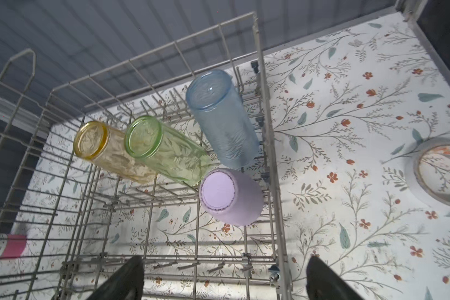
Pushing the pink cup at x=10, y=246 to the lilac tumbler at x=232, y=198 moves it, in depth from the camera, closer
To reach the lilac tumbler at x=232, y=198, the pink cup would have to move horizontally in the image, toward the right.
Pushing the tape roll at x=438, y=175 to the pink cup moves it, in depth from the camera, farther
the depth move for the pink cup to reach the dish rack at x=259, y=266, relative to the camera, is closer
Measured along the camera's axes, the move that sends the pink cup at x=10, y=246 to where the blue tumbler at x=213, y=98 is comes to 56.0cm right, 28.8cm up and 26.5cm back.
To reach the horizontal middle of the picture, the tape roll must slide left.
